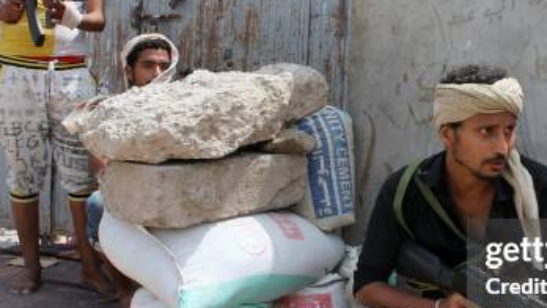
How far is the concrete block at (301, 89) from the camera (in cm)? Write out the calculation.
Opposite edges: (277, 63), (307, 115)
True size: about 24.3 cm
Size in pixels = sqrt((307 - 277)^2 + (115 - 63)^2) = 60 px
Focal length: about 820 px
Depth = focal length * true size / size in pixels = 820 * 24.3 / 60 = 332.1 cm
